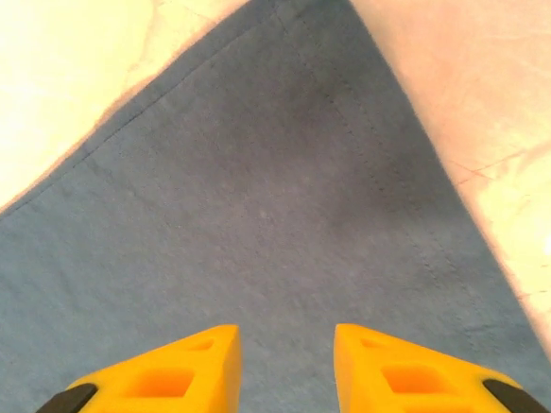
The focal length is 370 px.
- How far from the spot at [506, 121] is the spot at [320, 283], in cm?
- Approximately 8cm.
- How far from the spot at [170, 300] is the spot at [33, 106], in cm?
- Approximately 9cm.
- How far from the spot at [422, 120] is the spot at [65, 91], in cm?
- Approximately 12cm.
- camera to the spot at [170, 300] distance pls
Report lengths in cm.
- The spot at [170, 300] sits about 16cm away.
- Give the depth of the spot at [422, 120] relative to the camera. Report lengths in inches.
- 4in, roughly.
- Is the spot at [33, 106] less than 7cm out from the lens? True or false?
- False
